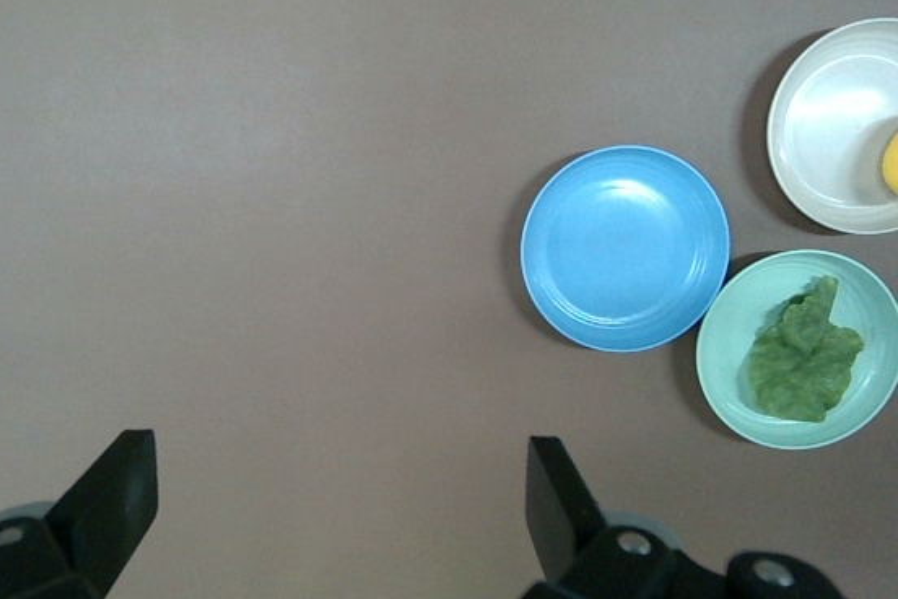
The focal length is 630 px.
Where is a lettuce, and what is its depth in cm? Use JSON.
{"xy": [804, 357], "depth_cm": 60.3}
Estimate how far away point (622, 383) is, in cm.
63.2
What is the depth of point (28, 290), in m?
0.637
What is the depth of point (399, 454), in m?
0.645
